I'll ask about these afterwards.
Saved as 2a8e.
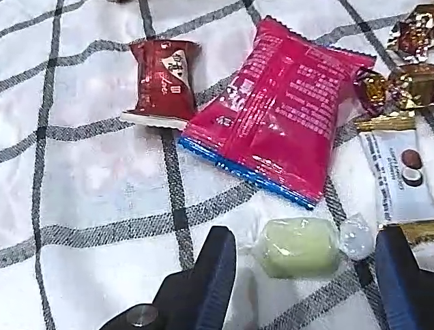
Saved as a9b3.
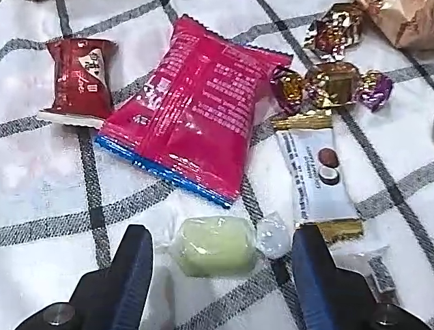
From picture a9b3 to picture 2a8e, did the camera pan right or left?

left

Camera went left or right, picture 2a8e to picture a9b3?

right

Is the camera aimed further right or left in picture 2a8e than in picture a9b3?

left

